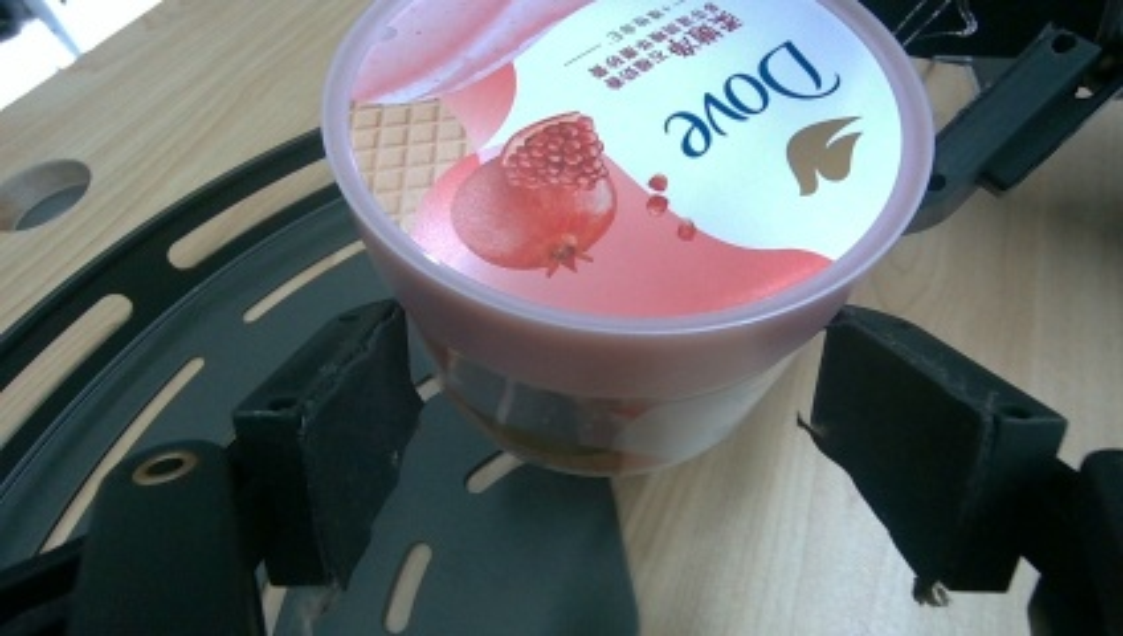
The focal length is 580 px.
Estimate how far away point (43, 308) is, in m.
0.194
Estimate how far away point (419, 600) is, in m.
0.171
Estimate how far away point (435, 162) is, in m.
0.075
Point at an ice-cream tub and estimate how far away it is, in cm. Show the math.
Location: (634, 168)
Endpoints: (364, 237), (896, 237)
Apparent size = 896 - 364 = 532 px
True size ≈ 6.6 cm
Depth = focal length * true size / apparent size = 580 * 6.6 / 532 = 7.2 cm
